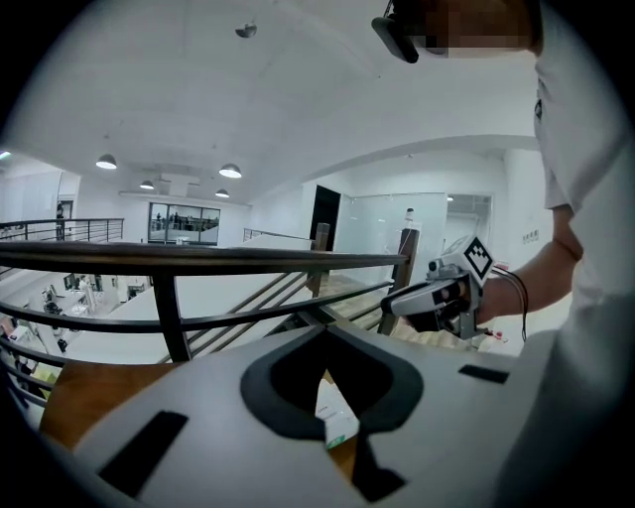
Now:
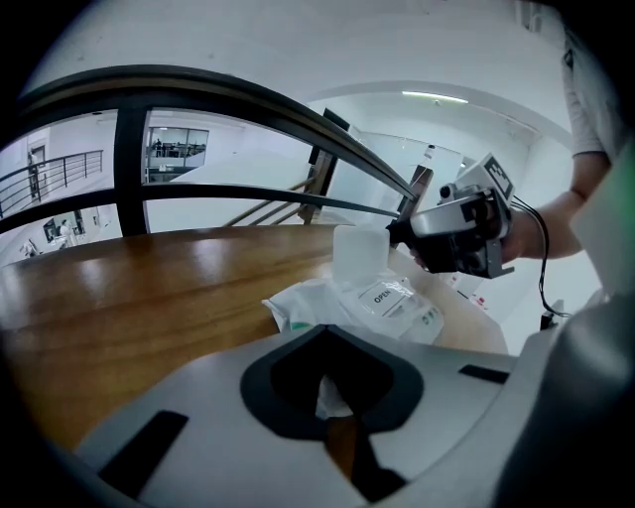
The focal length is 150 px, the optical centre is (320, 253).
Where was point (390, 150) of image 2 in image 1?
[380, 208]
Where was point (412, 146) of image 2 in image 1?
[398, 198]
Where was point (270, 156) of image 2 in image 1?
[274, 240]
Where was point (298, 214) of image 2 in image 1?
[306, 286]
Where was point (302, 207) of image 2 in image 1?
[309, 280]
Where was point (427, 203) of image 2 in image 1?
[426, 249]
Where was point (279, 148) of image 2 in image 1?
[282, 224]
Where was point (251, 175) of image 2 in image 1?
hidden
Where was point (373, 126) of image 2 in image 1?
[361, 190]
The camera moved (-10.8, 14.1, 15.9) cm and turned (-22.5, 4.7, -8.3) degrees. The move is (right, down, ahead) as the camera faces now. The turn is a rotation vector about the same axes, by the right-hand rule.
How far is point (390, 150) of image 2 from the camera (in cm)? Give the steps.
Match in image 1: (380, 208)
Lens distortion: too large to triangulate
Estimated depth ≈ 288.4 cm
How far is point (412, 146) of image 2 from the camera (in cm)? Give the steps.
Match in image 1: (398, 198)
Lens distortion: too large to triangulate
Estimated depth ≈ 254.3 cm
